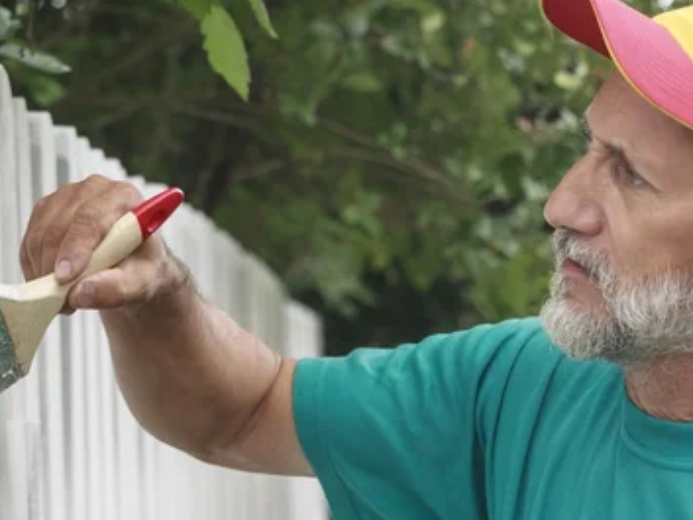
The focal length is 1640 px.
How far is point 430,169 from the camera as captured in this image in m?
5.66

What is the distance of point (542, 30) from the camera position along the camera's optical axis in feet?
15.1

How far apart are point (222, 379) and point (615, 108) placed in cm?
75

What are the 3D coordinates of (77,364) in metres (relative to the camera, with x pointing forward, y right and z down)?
(2.75, -0.45, 0.17)

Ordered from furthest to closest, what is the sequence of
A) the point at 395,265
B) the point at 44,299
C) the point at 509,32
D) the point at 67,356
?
the point at 395,265
the point at 509,32
the point at 67,356
the point at 44,299

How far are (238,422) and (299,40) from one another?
224cm

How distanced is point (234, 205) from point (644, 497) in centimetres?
439

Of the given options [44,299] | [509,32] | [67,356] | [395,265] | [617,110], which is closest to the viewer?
[44,299]

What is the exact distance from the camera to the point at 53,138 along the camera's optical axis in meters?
2.64

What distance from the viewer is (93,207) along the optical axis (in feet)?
6.65

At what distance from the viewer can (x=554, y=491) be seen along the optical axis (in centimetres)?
237

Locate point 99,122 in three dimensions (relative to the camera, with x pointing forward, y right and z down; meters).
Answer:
(4.93, -0.75, -0.41)

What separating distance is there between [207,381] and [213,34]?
21.6 inches

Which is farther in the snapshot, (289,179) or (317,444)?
(289,179)

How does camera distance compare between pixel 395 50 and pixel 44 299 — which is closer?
pixel 44 299

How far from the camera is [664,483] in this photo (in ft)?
7.31

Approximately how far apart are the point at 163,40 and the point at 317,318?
3638mm

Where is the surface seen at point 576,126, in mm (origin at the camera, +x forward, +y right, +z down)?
(4694, 655, -381)

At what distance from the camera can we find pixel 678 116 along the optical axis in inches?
85.3

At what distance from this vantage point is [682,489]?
2.20 m

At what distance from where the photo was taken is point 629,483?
7.43 ft

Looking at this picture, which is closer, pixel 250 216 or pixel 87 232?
pixel 87 232

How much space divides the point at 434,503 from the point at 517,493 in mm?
208
